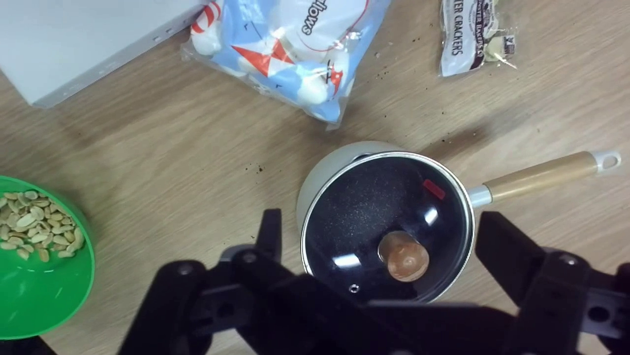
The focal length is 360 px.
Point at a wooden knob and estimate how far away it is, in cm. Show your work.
Pixel: (407, 260)
Opposite edges: (388, 233), (419, 278)
Apparent size = √((419 - 388)² + (278 - 233)²) = 55 px
True size ≈ 4.3 cm
Distance from the camera = focal length · true size / apparent size = 360 · 4.3 / 55 = 28.1 cm
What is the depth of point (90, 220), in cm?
37.8
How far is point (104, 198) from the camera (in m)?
0.375
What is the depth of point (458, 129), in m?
0.416
